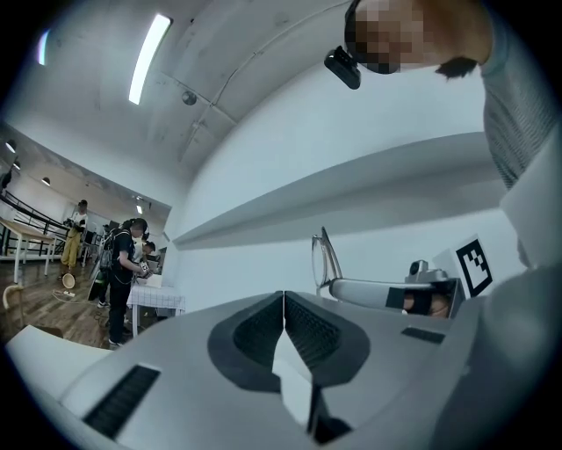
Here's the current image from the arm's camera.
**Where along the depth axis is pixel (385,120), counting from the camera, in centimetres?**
About 24.4 centimetres from the camera.

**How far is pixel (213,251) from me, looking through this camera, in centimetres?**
Maybe 102.2 centimetres.

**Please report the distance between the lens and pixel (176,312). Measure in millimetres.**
Approximately 1142 millimetres.

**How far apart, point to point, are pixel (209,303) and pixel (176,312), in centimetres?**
Straight line: 82.9 centimetres.

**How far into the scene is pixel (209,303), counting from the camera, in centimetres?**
86.4 centimetres or so.

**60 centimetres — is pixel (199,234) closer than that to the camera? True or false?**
false

